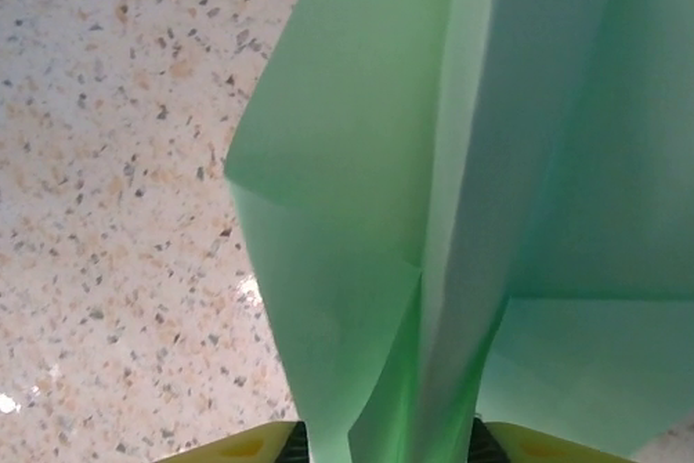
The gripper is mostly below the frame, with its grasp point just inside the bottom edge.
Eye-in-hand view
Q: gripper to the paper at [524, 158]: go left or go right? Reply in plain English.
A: Aligning the TCP with the paper at [524, 158] requires a shift to the right.
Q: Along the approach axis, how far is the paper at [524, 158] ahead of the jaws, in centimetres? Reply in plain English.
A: The along-axis distance from the fingertips to the paper at [524, 158] works out to 3 centimetres.
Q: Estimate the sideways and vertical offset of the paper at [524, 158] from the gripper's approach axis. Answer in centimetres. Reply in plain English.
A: The alignment correction needed for the paper at [524, 158] in the gripper frame is 3 centimetres right and 4 centimetres up.
